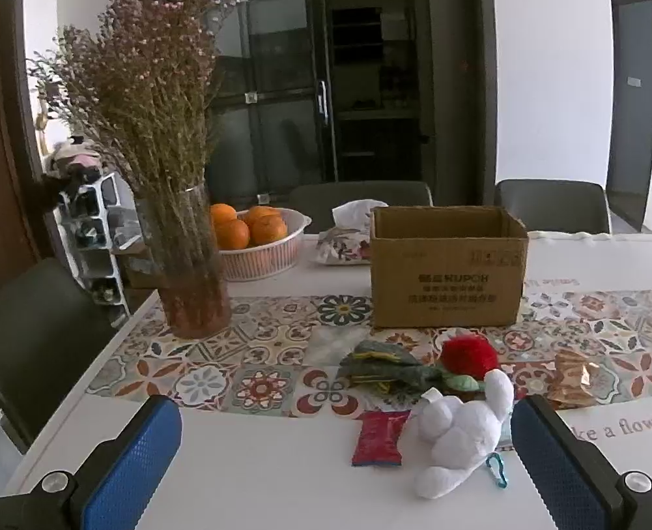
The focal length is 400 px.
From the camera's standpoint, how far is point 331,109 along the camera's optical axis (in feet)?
5.719

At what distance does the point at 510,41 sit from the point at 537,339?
4.685 ft

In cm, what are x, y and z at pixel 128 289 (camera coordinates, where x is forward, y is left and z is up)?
(199.8, 107.9, -12.1)

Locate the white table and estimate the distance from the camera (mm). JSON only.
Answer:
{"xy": [286, 526], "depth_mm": 332}

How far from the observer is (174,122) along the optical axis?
19.69 inches

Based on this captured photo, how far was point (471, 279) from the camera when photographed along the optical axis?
55.6cm

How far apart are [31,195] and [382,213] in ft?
6.103

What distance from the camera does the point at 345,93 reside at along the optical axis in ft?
6.054

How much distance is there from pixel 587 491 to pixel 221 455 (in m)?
0.436

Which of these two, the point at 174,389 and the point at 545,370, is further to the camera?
the point at 174,389

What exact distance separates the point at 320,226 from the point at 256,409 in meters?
0.596

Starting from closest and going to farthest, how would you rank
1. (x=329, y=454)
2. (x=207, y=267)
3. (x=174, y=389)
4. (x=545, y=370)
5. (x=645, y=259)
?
(x=329, y=454) < (x=545, y=370) < (x=174, y=389) < (x=207, y=267) < (x=645, y=259)

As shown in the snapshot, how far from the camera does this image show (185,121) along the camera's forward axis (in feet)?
1.703

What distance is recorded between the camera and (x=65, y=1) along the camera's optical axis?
1449mm

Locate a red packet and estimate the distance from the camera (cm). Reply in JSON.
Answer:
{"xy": [378, 438], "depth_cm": 39.9}

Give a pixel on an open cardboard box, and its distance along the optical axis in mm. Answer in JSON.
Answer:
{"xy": [449, 272], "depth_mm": 555}

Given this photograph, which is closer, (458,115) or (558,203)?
(558,203)

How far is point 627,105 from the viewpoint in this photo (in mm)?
2720

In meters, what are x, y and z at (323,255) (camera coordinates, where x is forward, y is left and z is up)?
(0.814, 0.005, 0.020)

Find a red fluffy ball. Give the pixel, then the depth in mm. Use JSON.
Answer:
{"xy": [469, 354], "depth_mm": 448}

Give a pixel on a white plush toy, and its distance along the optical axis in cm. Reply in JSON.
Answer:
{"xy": [458, 438], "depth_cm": 35.0}

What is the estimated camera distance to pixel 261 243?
0.787m
